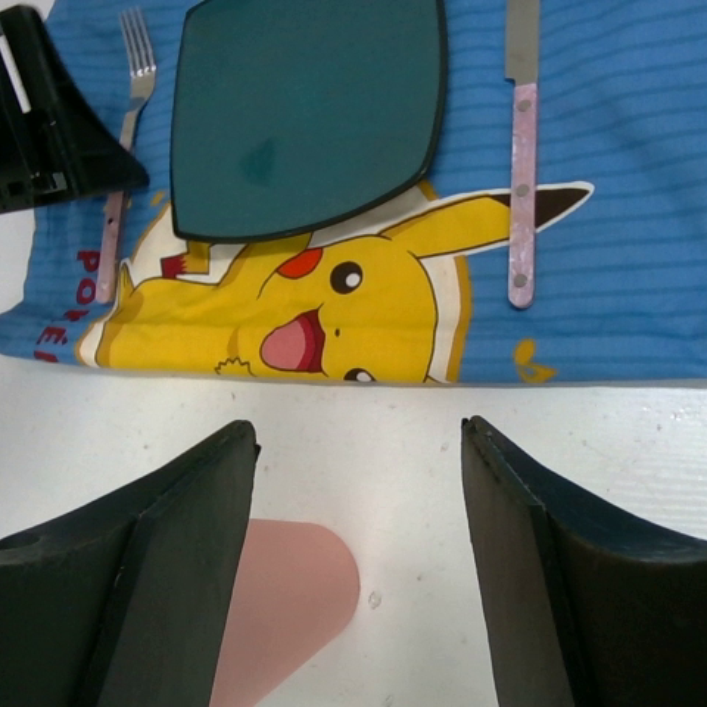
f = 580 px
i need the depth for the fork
approx. 41.4 cm

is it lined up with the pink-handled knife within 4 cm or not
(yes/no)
no

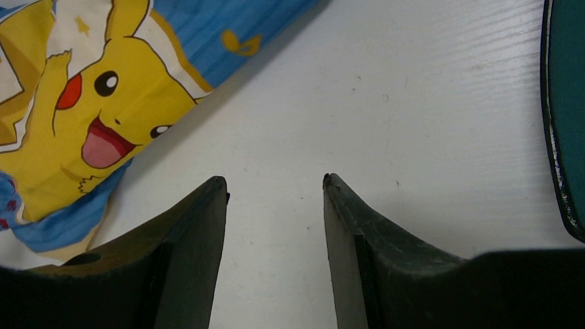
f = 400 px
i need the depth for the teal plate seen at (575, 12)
approx. 14.3 cm

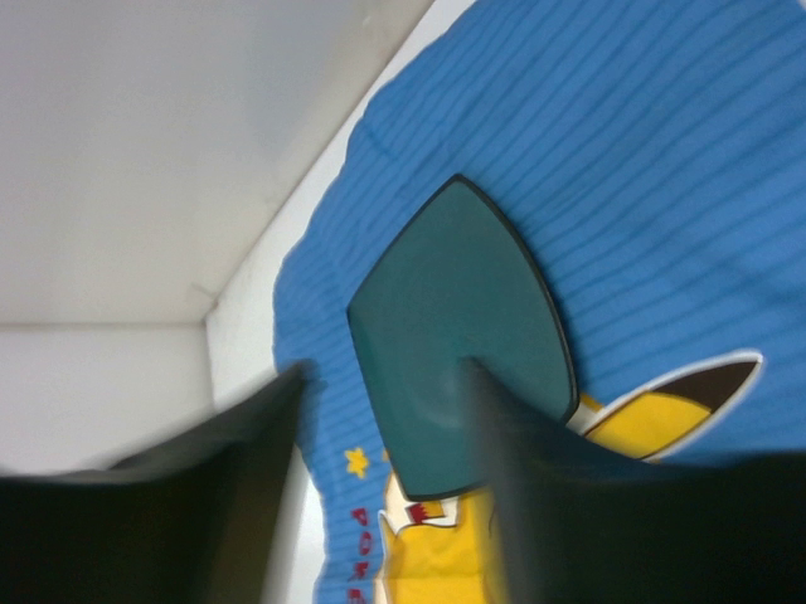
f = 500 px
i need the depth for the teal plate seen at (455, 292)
approx. 33.1 cm

